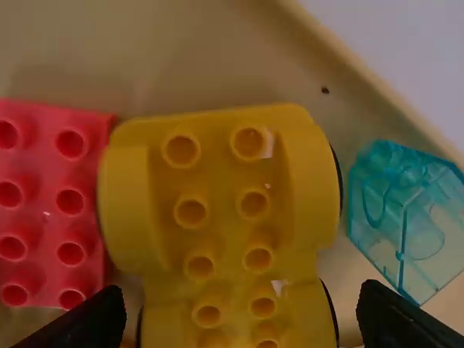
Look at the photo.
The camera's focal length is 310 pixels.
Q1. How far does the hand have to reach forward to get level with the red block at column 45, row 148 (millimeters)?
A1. 10mm

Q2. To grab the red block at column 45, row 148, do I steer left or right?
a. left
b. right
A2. a

